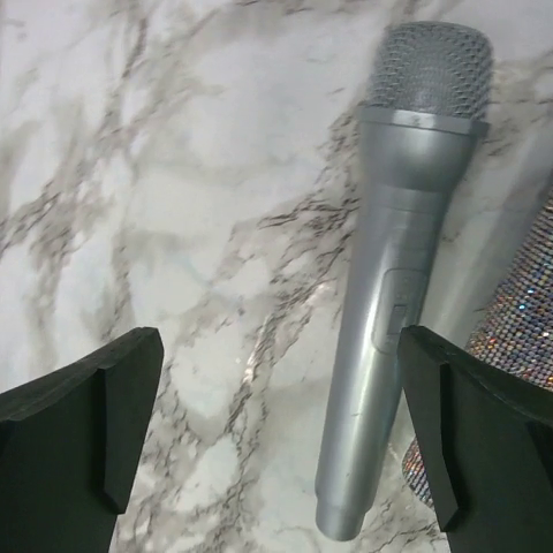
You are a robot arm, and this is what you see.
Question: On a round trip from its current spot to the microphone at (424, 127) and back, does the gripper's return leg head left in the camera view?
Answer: yes

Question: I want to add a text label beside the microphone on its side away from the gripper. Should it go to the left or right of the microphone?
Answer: right

